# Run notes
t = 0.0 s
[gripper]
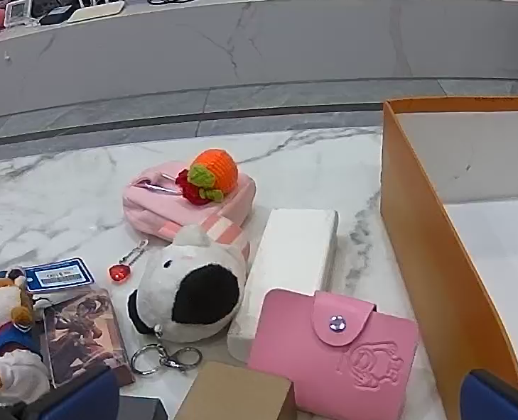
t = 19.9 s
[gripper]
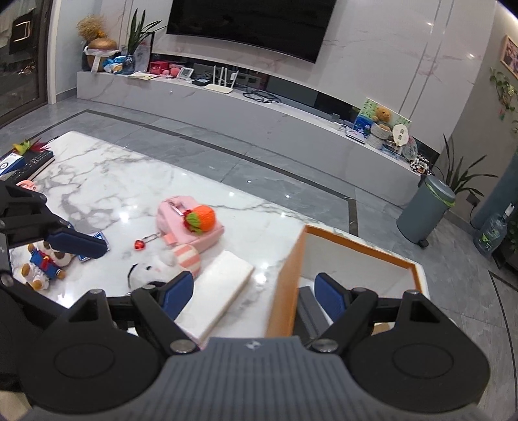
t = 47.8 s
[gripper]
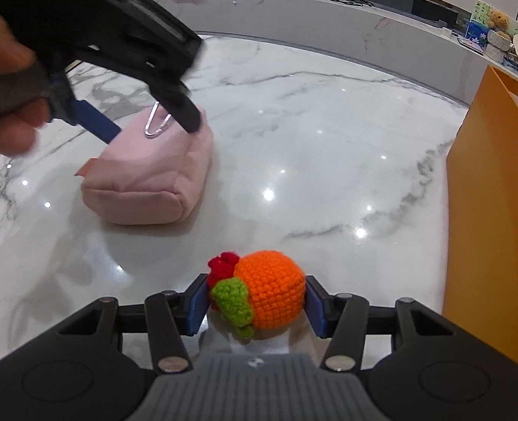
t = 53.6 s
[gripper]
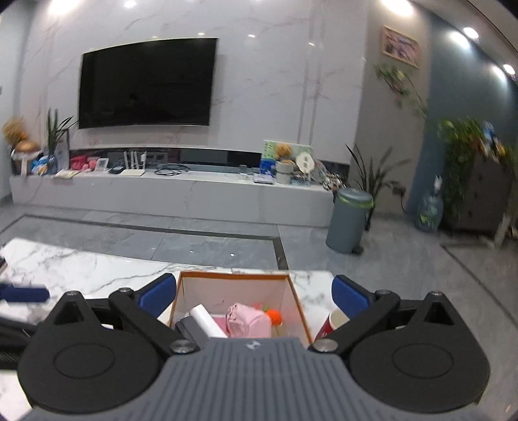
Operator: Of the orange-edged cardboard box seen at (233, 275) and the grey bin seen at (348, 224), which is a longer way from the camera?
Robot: The grey bin
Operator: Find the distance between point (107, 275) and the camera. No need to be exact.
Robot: Roughly 53 cm
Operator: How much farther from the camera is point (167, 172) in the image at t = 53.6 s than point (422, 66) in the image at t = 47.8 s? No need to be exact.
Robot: 63 cm
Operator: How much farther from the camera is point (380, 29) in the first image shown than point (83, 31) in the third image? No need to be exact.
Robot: 155 cm
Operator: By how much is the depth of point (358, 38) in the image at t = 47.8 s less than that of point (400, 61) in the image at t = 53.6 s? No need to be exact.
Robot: 26 cm
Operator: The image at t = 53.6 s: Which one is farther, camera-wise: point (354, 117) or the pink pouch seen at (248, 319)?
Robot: Point (354, 117)
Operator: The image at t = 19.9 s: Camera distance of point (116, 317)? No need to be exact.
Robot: Roughly 8 cm
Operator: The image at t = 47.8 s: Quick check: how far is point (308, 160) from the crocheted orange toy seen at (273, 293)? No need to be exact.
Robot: Roughly 15 cm
